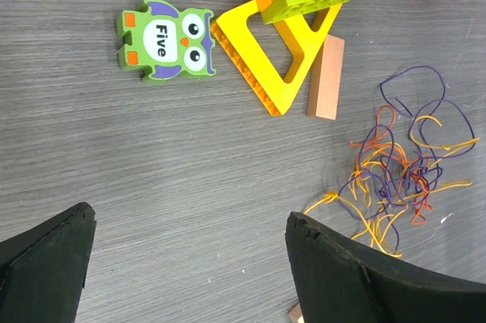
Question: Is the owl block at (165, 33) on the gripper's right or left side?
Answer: left

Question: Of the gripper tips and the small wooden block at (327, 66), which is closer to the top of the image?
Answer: The small wooden block at (327, 66).

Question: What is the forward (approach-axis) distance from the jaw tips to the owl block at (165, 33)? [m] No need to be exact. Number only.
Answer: 0.15

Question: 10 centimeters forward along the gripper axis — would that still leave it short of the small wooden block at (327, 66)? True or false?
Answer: True.

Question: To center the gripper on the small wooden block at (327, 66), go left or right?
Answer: right

